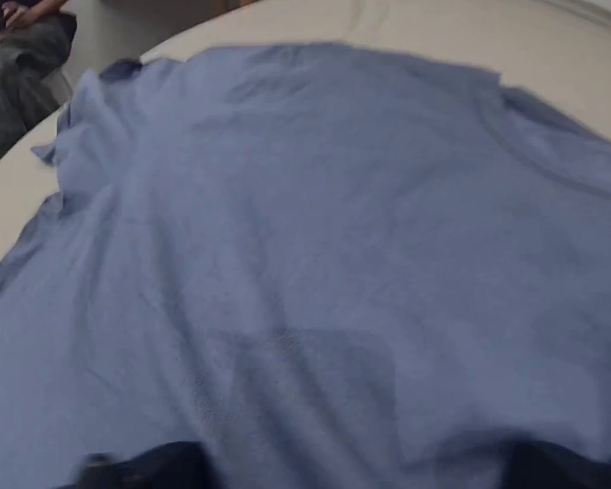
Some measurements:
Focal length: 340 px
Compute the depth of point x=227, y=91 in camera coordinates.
22.5 cm.
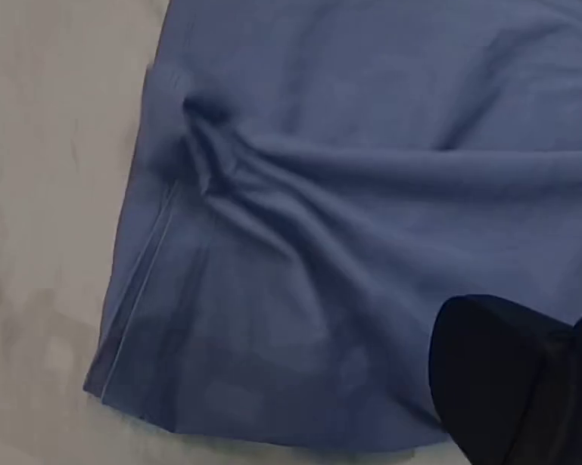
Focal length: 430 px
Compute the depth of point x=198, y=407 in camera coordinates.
15.5 cm.
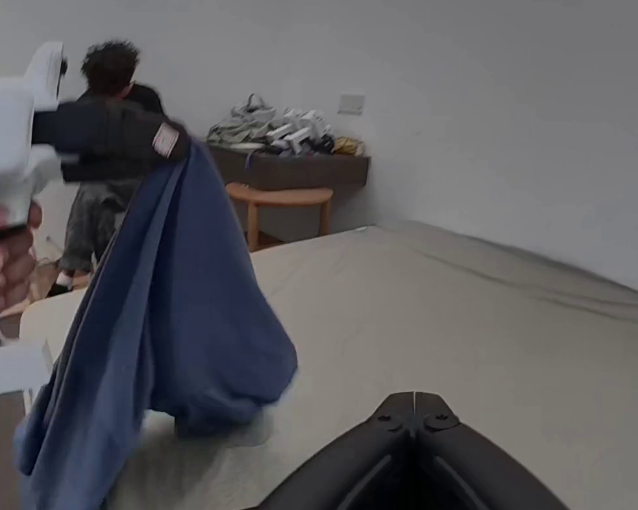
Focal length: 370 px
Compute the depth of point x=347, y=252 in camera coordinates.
120.0 cm.
